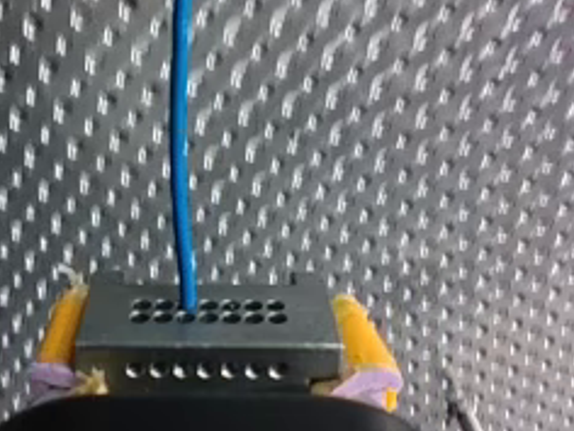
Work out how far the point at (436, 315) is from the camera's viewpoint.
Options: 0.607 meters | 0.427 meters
0.427 meters
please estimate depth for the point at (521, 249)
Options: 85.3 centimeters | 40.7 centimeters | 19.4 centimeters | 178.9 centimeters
40.7 centimeters
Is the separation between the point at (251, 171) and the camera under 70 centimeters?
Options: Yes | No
Yes
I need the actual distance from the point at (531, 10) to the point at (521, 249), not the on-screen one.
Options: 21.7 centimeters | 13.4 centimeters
13.4 centimeters
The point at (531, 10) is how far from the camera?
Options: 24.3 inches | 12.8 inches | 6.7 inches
12.8 inches
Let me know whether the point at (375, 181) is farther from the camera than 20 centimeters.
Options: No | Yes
Yes
